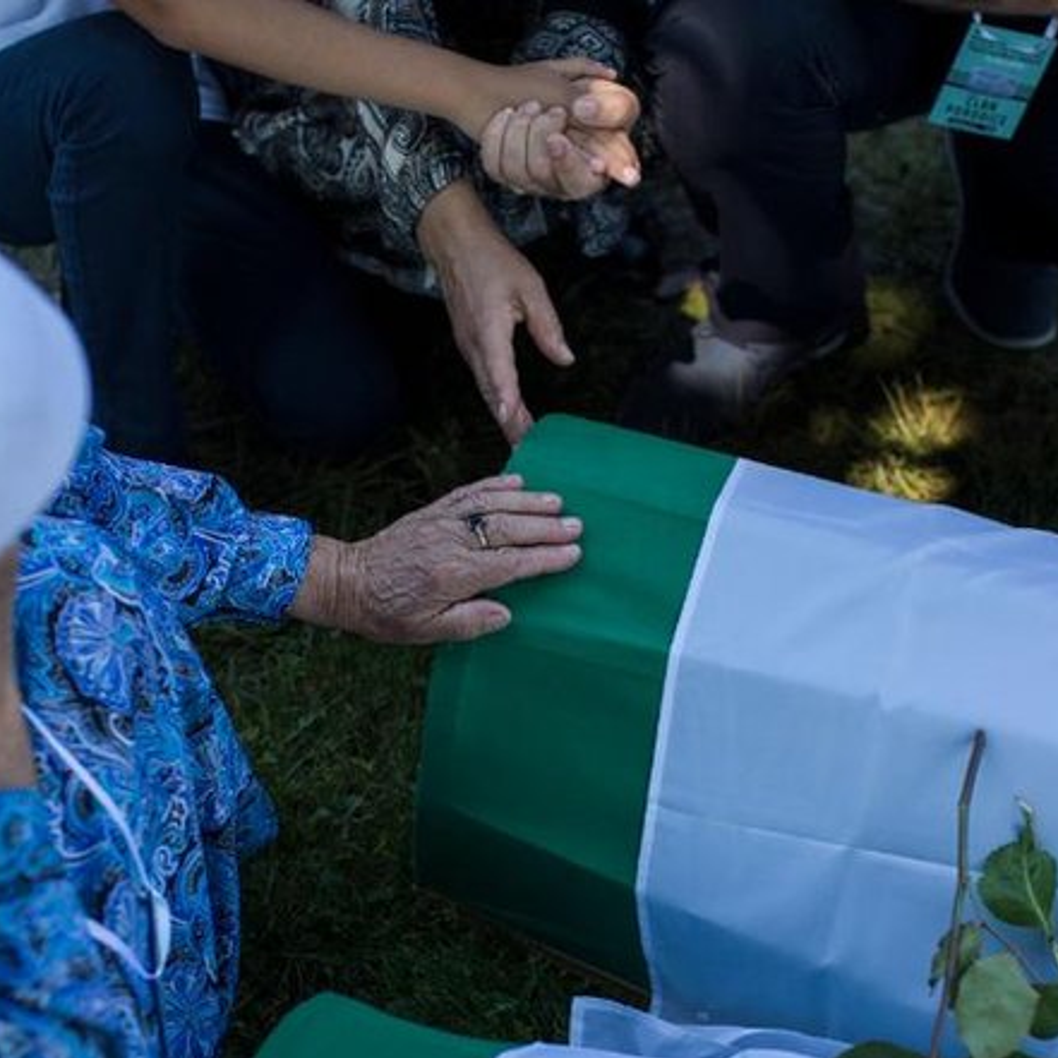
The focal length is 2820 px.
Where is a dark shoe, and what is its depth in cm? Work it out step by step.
Position in the image: (720, 380)
Endpoints: (620, 418), (869, 325)
Apparent span = sqrt((869 - 620)**2 + (418 - 325)**2) = 266 px
Real span ~ 18.0 cm
Distance = focal length * real span / apparent span = 2820 * 18.0 / 266 = 190.8 cm
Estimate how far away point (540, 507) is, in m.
1.502
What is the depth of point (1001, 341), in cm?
208.4
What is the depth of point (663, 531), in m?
1.492
